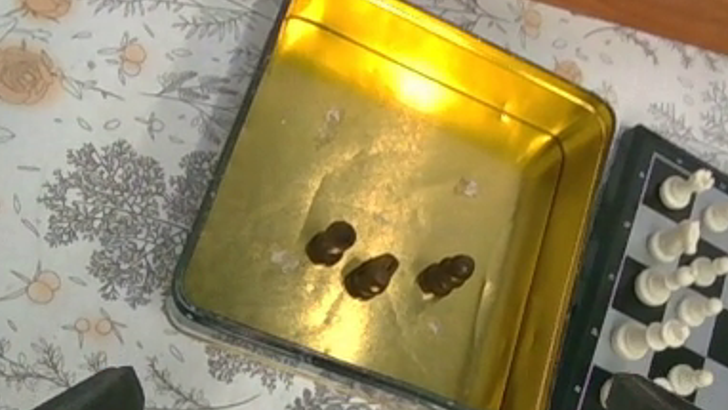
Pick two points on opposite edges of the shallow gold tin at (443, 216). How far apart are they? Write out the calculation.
Real size ≈ 17.6 cm
Edge pixels: (232, 133), (576, 268)
Apparent size = √((576 - 232)² + (268 - 133)²) = 370 px
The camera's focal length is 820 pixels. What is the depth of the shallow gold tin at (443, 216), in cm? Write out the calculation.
Distance from the camera = focal length · real size / apparent size = 820 · 17.6 / 370 = 39.0 cm
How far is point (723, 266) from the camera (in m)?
0.43
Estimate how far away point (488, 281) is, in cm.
41.8
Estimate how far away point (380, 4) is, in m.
0.38
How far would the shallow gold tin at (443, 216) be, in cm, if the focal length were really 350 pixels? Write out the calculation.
Distance from the camera = focal length · real size / apparent size = 350 · 17.6 / 370 = 16.6 cm
